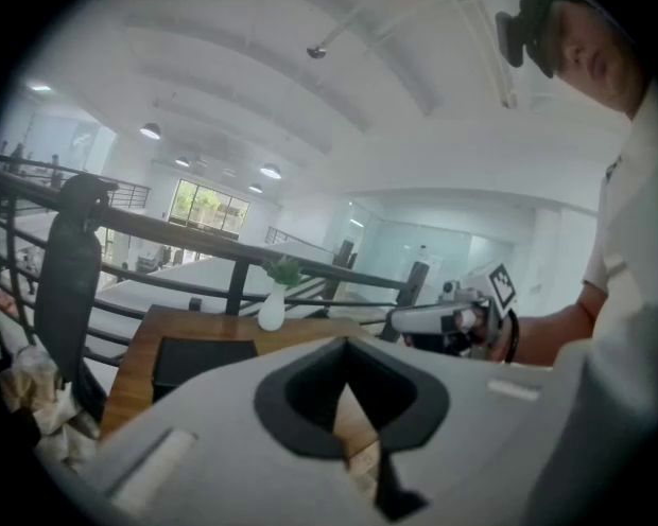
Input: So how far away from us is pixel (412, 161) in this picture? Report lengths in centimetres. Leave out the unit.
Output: 187
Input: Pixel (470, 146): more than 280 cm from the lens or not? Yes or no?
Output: no
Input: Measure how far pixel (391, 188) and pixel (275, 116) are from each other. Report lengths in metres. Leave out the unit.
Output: 3.57
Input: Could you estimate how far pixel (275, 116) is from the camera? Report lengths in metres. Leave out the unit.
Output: 3.04
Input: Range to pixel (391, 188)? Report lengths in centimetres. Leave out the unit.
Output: 209
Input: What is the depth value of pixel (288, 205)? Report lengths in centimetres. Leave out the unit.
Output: 617
